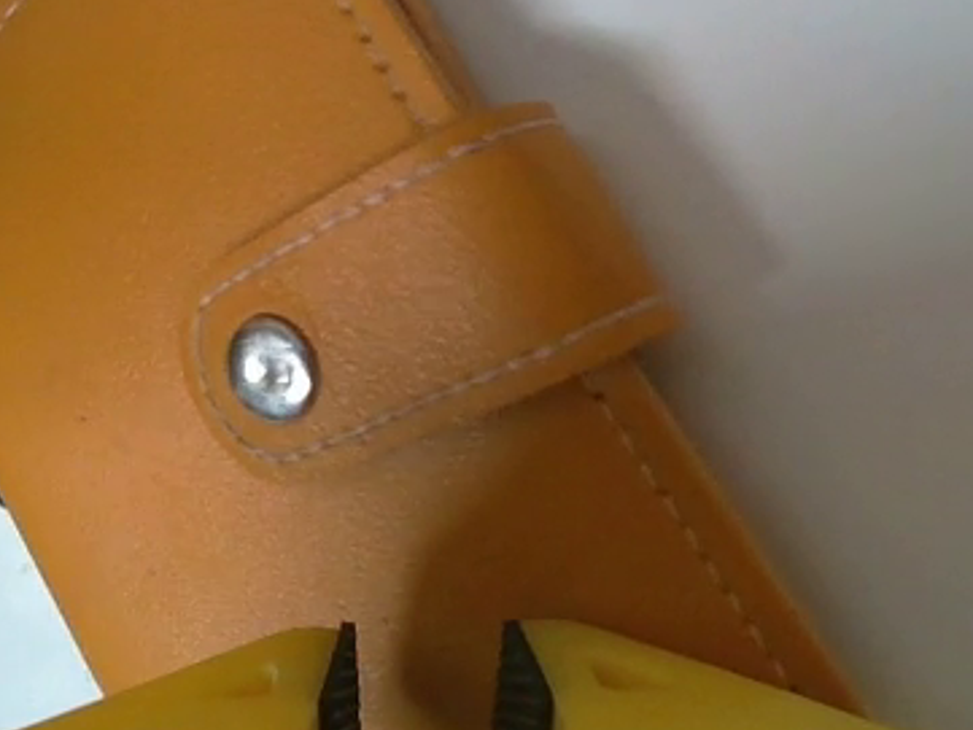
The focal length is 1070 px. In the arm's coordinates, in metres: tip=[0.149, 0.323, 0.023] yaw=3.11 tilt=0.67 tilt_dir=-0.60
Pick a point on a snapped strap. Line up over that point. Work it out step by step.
Snapped strap: pixel (443, 289)
Going straight down, the gripper lands at: (444, 674)
Offset right in the picture ~ 0.003 m
Offset up in the picture ~ 0.035 m
Picture right, in the arm's axes = (cos(yaw), sin(yaw)) = (cos(3.11), sin(3.11)) = (-1.000, 0.032)
Picture up, in the arm's axes = (-sin(yaw), cos(yaw)) = (-0.032, -1.000)
Move = offset right * picture right + offset up * picture up = 0.003 * (-1.000, 0.032) + 0.035 * (-0.032, -1.000) = (-0.004, -0.035) m
New position = tip + move = (0.149, 0.323) + (-0.004, -0.035) = (0.145, 0.288) m
Distance to move = sqrt((-0.004)**2 + (-0.035)**2) = 0.035 m
Lined up already (within 0.02 m)? 0.035 >= 0.02, so no
